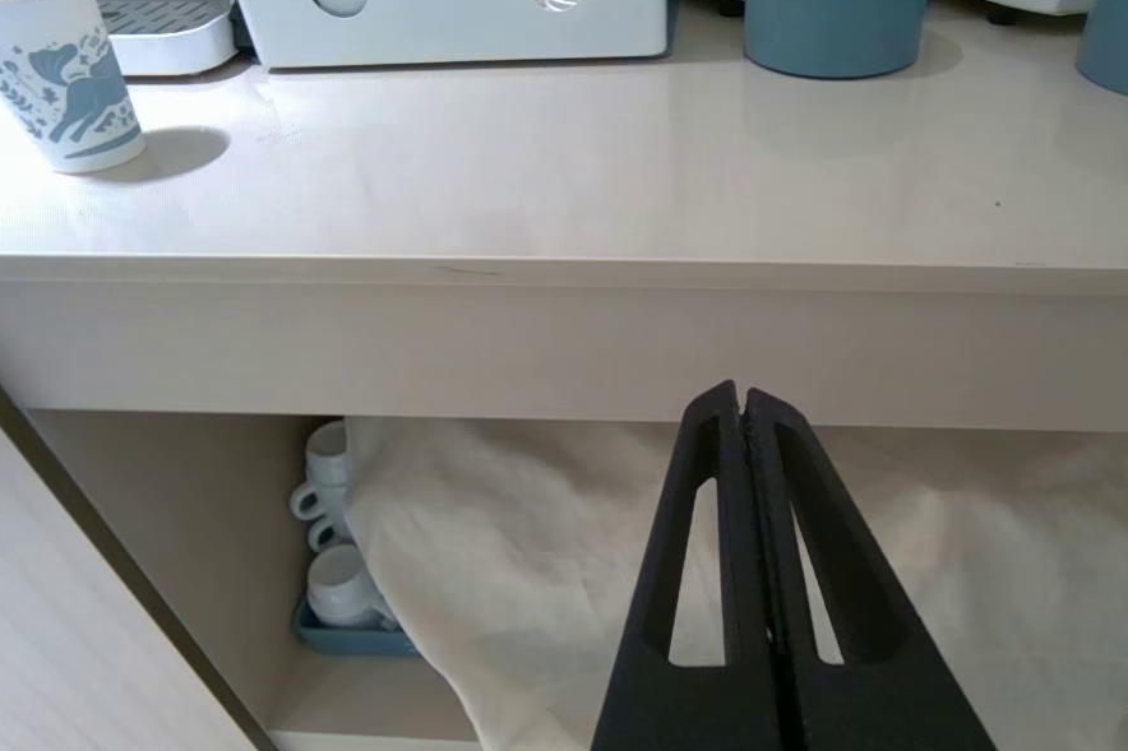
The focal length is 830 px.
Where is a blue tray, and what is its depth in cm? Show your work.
Location: (347, 641)
Edge pixels: (293, 618), (404, 656)
Apparent span = √((404 − 293)² + (656 − 618)²) = 117 px
True span ≈ 11.0 cm
Distance from the camera = focal length × true span / apparent span = 830 × 11.0 / 117 = 78.0 cm
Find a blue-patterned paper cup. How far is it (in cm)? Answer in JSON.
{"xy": [24, 23], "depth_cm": 40.9}
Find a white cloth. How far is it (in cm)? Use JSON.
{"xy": [500, 505], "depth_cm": 70.7}
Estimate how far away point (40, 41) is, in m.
0.416
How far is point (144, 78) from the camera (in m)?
0.567
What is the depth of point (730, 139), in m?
0.472
